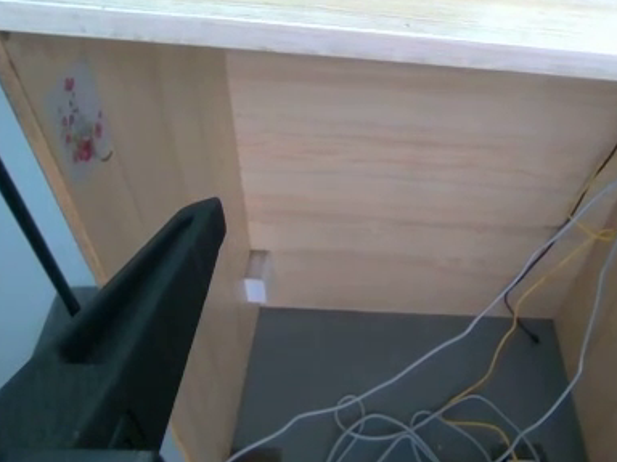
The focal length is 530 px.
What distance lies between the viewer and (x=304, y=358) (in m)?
1.15

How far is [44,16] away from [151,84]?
0.22 metres

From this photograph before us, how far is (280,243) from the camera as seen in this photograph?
3.583 feet

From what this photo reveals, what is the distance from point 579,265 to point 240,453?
0.78m

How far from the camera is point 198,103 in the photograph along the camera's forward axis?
703mm

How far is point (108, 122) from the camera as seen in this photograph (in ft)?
1.55

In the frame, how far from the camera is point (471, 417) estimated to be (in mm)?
1056

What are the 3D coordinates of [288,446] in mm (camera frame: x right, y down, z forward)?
(-38, 425, 1045)

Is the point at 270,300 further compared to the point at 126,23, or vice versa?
the point at 270,300

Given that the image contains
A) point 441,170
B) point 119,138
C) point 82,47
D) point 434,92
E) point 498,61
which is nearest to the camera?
point 498,61

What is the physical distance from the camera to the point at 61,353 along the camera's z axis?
0.289 feet

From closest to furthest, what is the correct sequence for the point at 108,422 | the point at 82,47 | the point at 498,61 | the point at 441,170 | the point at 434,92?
the point at 108,422, the point at 498,61, the point at 82,47, the point at 434,92, the point at 441,170

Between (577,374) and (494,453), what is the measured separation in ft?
0.82

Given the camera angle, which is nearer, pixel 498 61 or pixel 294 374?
pixel 498 61

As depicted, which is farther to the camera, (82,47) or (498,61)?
(82,47)

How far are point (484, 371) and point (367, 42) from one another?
96.7 cm

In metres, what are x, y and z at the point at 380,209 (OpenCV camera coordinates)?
(0.136, -0.040, 1.001)

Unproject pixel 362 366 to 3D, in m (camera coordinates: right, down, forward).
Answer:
(0.116, 0.296, 1.136)

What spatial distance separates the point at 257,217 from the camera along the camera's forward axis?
104.2cm

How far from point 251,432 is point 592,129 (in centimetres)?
85.4

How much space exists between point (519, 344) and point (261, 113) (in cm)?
76.7

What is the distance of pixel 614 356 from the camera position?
0.92 meters

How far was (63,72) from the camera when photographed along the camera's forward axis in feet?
1.33
